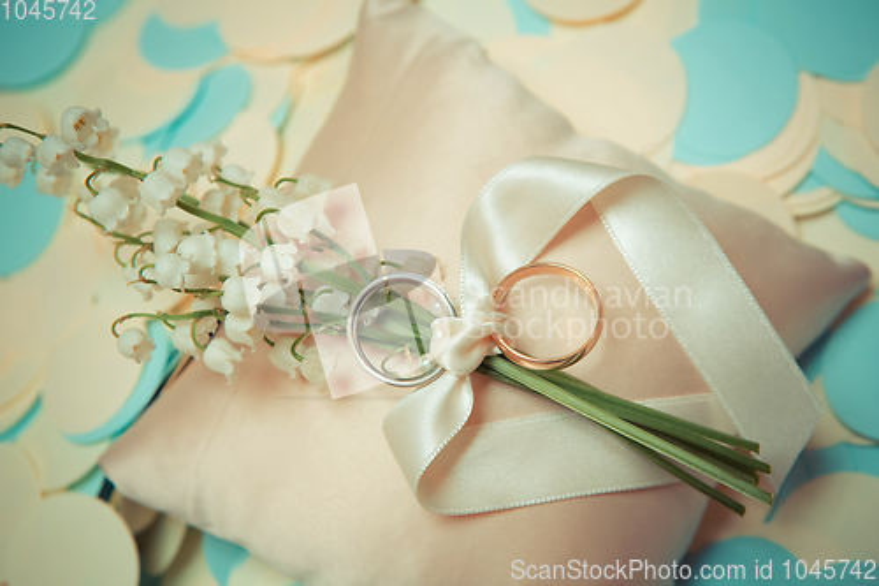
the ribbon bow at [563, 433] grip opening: 75 millimetres
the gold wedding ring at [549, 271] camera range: 133 millimetres
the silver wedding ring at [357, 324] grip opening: 21 millimetres
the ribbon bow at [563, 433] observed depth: 132 millimetres
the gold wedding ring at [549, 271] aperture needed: 22 millimetres
